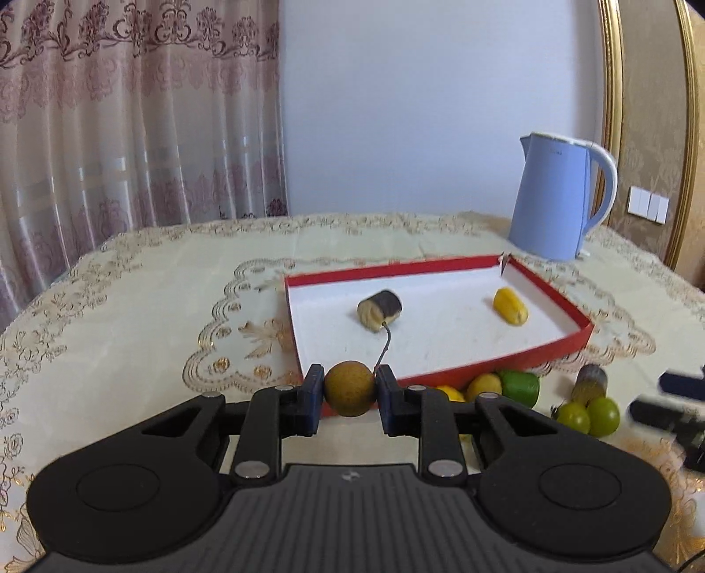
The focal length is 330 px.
What's the camera-distance offset of the red tray @ x=547, y=344 beyond the brown round fruit @ x=349, y=388?
1) 14.4 cm
2) 27.1 cm
1
how about the counter @ x=146, y=309, is it farther than 20 cm from the camera
1) Yes
2) No
1
What distance separates the spot at x=278, y=123 from the camera?
1) 194.9 cm
2) 125.9 cm
2
what is distance of the spot at x=406, y=355 to the camera
1) 31.6 cm
2) 18.2 cm
1
Which is more close to camera, the spot at x=90, y=395 or the spot at x=538, y=323?
1) the spot at x=90, y=395
2) the spot at x=538, y=323
1
is the spot at x=537, y=509 more distant from the lens than the spot at x=98, y=100
1) Yes
2) No
2
How far is the counter @ x=146, y=309 away from the red tray @ x=547, y=344?
1) 47.5 cm
2) 22.5 cm
1
How far apart, point to point, are the spot at x=278, y=123 and the spot at x=559, y=370?
1) 240.6 cm
2) 423.0 cm
3) 136.8 cm
3
